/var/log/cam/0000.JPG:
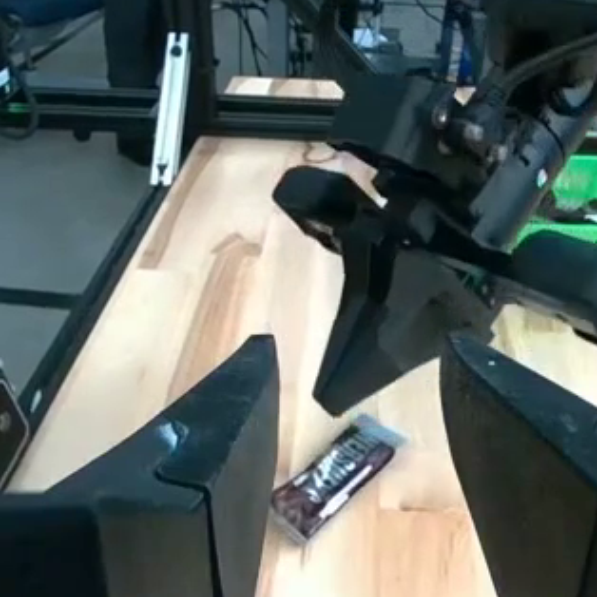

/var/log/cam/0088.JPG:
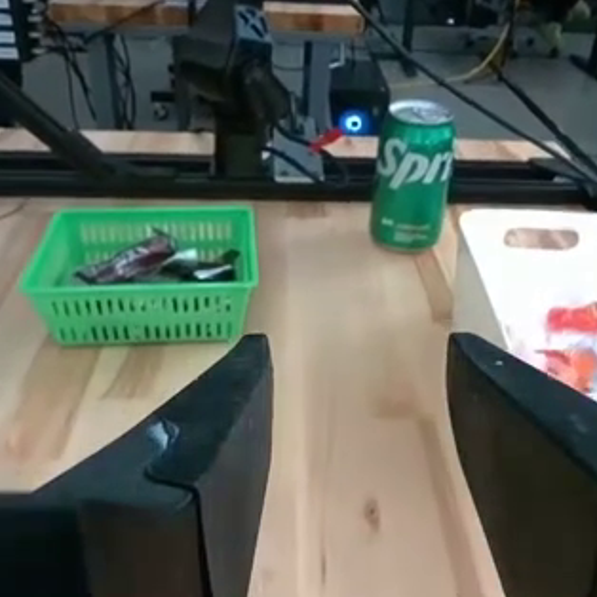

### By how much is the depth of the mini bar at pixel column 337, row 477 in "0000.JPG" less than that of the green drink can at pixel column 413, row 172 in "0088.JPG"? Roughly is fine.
19 cm

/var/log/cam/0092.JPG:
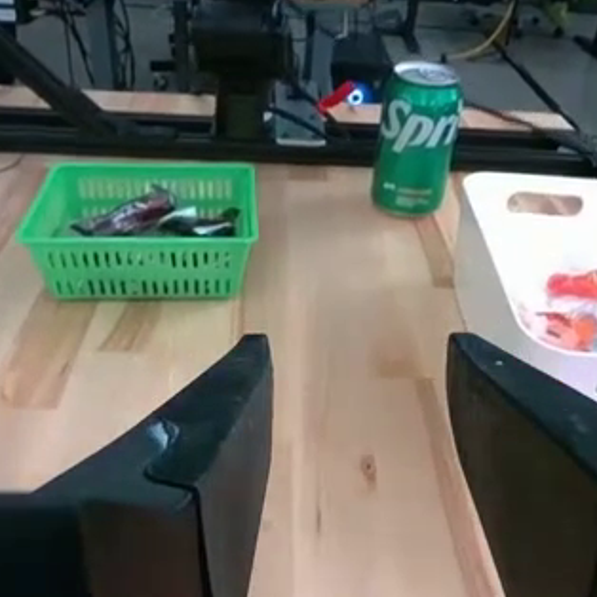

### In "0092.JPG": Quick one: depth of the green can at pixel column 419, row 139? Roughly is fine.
50 cm

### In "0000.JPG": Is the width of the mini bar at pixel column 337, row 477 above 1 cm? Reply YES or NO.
YES

